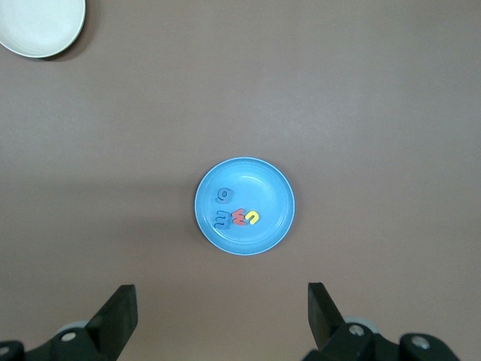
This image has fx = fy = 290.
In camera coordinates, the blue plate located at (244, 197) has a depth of 58.8cm.
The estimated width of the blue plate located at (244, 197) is 19.6cm.
